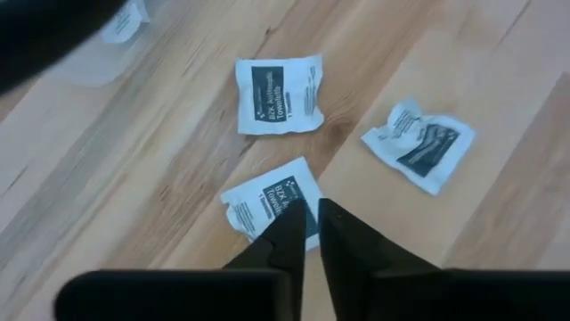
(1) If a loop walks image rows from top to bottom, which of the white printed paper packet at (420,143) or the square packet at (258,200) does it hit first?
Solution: the white printed paper packet
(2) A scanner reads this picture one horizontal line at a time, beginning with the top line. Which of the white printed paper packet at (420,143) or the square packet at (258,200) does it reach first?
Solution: the white printed paper packet
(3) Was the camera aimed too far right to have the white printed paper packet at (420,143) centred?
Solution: no
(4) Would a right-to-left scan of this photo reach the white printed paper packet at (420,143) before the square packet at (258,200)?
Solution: yes
